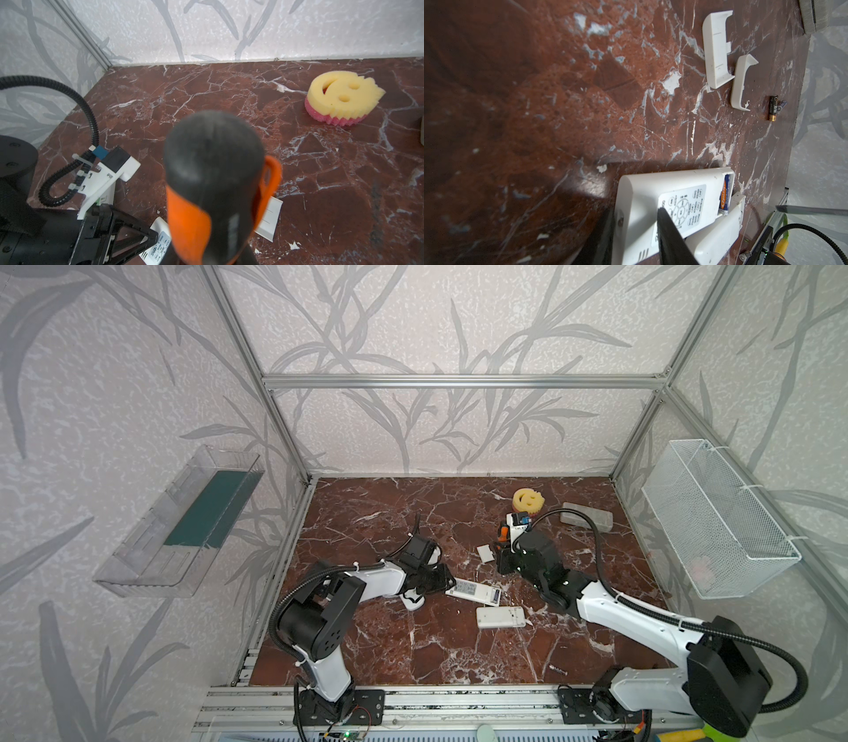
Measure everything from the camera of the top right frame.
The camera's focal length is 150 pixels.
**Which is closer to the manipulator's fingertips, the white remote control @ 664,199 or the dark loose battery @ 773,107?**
The white remote control

